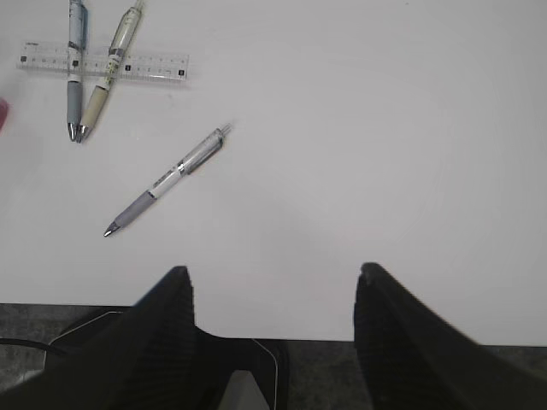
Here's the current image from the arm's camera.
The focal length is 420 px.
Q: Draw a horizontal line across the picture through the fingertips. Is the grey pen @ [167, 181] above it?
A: Yes.
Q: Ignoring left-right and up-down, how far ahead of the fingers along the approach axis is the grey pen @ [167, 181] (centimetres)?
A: Roughly 25 cm.
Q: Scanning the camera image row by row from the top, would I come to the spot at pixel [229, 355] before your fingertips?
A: No.
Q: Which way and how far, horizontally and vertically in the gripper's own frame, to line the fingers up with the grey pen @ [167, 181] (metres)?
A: Left: 0.09 m and down: 0.08 m.
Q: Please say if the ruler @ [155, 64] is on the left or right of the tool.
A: Left.
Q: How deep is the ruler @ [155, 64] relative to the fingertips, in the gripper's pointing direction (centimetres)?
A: Roughly 31 cm.
